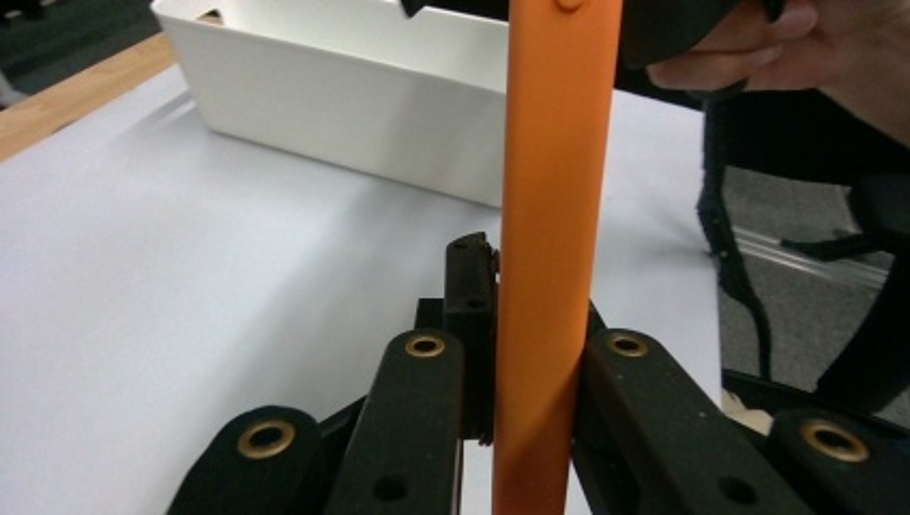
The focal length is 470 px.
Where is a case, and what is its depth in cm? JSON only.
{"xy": [552, 215], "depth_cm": 6.7}
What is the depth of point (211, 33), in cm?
29.5
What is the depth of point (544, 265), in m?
0.069
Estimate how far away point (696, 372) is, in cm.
26.2
